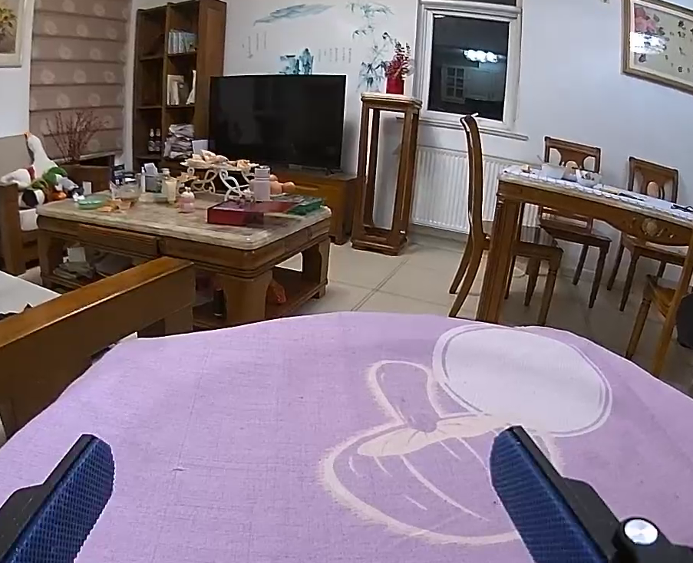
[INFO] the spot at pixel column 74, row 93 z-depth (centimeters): 337.8
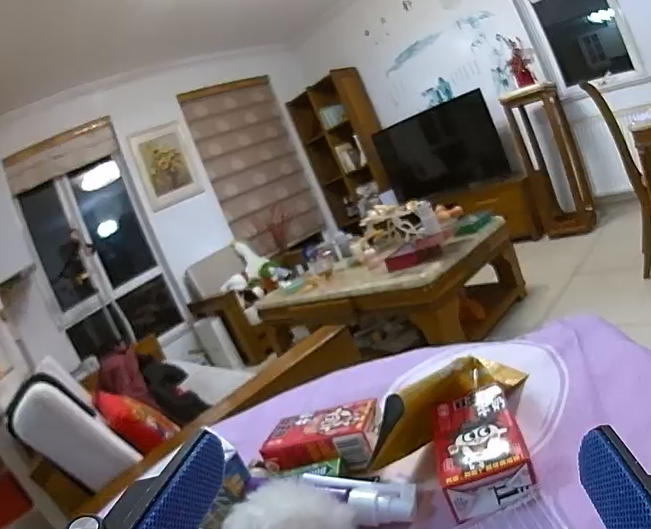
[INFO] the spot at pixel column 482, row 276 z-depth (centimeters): 249.2
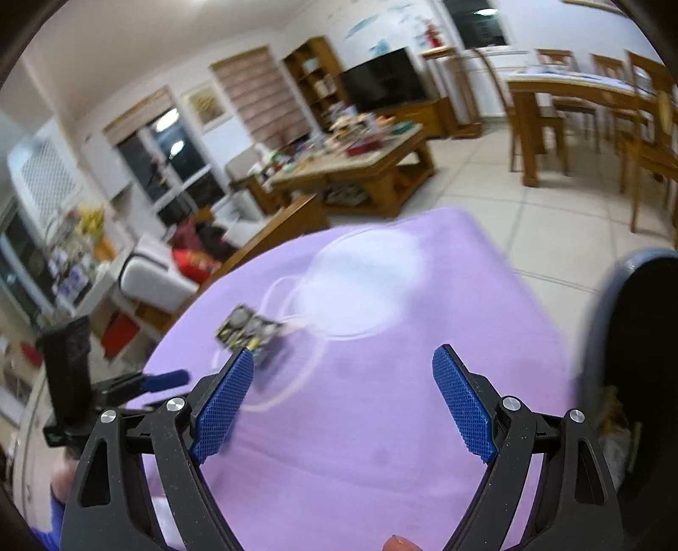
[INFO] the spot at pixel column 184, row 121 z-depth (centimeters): 268.2
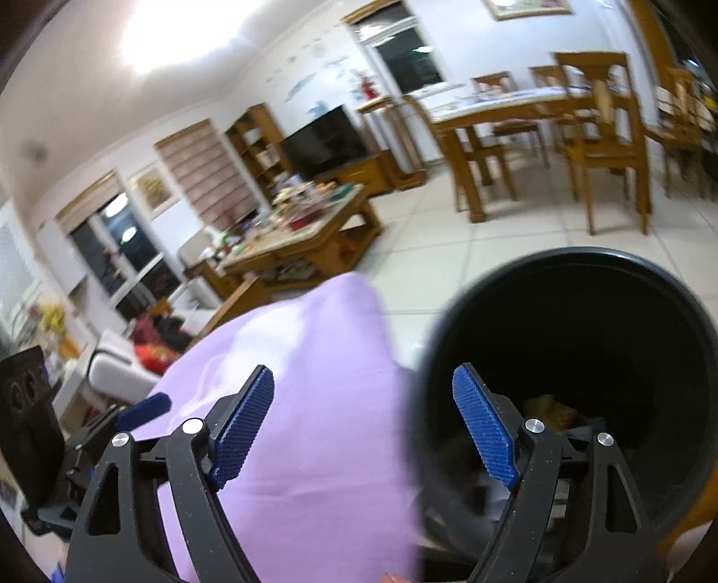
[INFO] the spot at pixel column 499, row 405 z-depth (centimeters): 8.4
